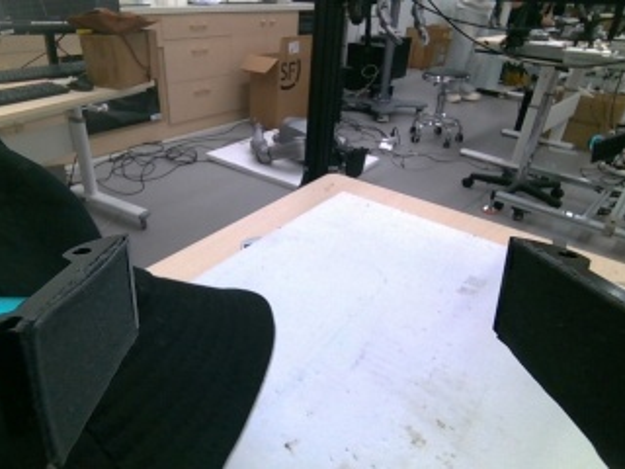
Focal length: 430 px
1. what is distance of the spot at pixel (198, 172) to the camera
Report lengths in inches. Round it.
98
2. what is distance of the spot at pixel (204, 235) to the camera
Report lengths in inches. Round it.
74
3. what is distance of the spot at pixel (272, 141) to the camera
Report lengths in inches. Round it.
106
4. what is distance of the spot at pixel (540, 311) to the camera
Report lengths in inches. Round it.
4
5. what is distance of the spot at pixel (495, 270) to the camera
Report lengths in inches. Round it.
25
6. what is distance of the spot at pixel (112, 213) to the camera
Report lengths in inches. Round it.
78
